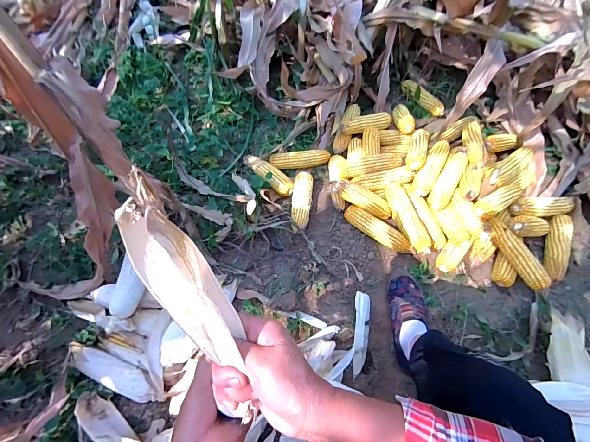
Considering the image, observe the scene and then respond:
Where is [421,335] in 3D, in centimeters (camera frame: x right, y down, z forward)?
(25.7, 23.3, 62.6)

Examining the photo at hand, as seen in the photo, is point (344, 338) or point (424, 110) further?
point (424, 110)

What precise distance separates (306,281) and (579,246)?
2.534 feet

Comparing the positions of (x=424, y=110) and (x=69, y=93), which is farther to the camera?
(x=424, y=110)

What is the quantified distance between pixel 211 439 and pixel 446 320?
655 mm

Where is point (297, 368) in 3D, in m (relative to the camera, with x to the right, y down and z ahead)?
(0.002, 0.123, 0.257)

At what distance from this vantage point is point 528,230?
755 millimetres

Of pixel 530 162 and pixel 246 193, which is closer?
pixel 246 193

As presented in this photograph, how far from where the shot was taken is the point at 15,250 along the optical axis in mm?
785

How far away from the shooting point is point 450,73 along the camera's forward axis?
1.06 metres

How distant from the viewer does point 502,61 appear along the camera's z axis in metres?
0.79

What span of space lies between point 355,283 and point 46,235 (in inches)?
31.44

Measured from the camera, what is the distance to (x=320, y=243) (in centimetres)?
85.1

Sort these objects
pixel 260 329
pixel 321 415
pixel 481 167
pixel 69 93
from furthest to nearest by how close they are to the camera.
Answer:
pixel 481 167 → pixel 69 93 → pixel 260 329 → pixel 321 415

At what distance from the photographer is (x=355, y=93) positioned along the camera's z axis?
3.289ft

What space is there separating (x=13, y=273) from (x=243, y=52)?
80.3cm

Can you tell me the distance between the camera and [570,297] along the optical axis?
0.80 m

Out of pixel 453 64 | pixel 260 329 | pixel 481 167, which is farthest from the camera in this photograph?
pixel 453 64

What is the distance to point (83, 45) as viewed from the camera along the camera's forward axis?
1074mm

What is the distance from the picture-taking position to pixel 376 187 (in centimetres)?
87.0

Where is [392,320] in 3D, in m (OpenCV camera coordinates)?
(0.234, 0.239, 0.739)

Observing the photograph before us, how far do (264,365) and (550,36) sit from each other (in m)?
1.11

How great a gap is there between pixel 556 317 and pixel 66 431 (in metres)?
1.03
